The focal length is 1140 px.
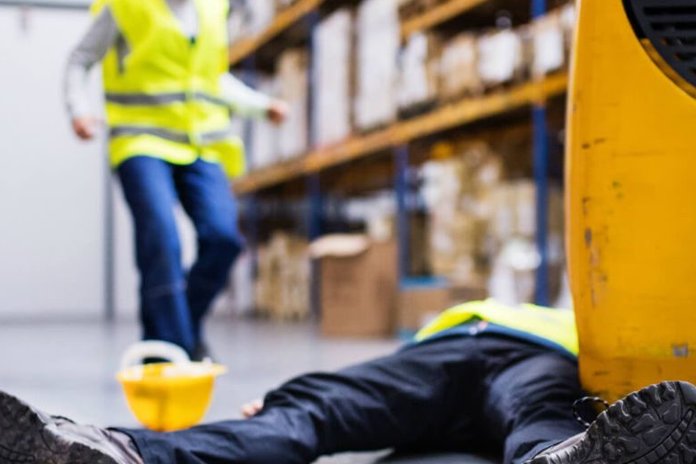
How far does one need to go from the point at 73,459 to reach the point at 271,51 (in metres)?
9.62

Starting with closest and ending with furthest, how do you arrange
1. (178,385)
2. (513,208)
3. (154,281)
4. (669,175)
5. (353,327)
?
(669,175) < (178,385) < (154,281) < (513,208) < (353,327)

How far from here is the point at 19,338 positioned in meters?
8.53

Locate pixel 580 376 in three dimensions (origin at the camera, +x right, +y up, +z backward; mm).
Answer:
(439, -272, -2134)

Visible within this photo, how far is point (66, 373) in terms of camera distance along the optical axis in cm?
514

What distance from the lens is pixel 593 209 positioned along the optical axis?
202 cm

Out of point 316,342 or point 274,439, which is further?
point 316,342

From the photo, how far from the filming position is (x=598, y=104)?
6.62 ft

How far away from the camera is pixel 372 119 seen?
7634mm

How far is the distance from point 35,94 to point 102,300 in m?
2.41

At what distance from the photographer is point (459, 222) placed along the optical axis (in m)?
6.56

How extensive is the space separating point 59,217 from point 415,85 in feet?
23.0

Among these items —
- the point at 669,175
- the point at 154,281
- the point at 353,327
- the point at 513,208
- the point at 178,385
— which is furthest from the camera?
the point at 353,327

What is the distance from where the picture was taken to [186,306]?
420 cm

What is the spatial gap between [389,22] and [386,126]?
67 centimetres

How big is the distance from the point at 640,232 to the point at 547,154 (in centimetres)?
359

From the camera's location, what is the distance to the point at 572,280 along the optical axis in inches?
82.5

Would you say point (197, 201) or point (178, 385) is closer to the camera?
point (178, 385)

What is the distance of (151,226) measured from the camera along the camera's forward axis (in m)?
3.93

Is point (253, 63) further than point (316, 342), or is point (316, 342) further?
point (253, 63)

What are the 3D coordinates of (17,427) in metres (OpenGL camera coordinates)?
(-0.55, -0.33, -1.91)

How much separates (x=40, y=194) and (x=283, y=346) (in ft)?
22.9

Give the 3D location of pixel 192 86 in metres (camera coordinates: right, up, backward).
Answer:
(-0.57, 0.54, -4.28)
